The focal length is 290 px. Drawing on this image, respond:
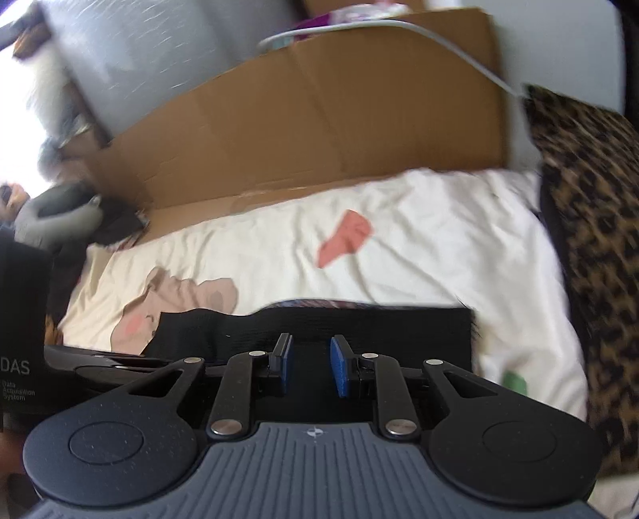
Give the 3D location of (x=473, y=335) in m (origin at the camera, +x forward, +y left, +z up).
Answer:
(0.184, -0.110, -0.045)

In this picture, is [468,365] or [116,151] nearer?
[468,365]

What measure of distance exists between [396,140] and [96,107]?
0.64 metres

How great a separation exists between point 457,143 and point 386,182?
0.351 feet

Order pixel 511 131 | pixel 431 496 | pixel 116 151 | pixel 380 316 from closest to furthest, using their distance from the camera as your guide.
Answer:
pixel 431 496, pixel 380 316, pixel 511 131, pixel 116 151

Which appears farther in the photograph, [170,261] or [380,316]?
[170,261]

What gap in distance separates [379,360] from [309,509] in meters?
0.06

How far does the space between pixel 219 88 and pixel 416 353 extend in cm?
43.3

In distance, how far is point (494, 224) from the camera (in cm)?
25.6

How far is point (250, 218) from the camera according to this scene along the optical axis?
42.0 centimetres

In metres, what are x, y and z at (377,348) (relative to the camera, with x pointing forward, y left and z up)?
(0.194, -0.041, -0.053)

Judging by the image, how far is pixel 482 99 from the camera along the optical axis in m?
0.26

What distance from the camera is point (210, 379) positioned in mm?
79

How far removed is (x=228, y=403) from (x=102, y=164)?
0.79 meters

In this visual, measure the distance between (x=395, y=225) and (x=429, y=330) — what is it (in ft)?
0.46

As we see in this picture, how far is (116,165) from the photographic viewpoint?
0.57 m

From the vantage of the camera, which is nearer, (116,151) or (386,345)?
(386,345)

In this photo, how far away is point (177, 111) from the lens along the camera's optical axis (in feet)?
1.40

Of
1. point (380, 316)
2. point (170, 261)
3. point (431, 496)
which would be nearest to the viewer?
point (431, 496)

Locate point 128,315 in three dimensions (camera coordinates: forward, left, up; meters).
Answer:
(0.365, 0.273, -0.065)

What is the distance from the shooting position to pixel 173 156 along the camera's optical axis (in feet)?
1.68

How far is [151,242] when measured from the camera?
1.640 feet

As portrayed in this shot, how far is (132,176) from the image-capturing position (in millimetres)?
593
